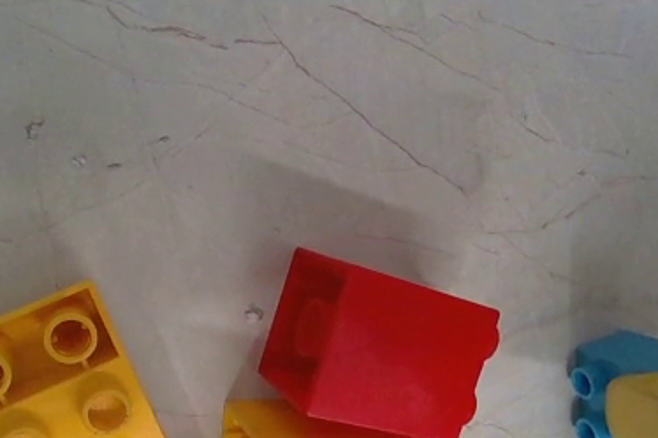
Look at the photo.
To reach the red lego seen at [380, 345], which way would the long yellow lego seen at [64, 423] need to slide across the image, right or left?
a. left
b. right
b
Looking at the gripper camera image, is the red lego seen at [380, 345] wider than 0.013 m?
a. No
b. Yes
b
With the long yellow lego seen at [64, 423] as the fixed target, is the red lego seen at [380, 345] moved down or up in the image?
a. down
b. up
a
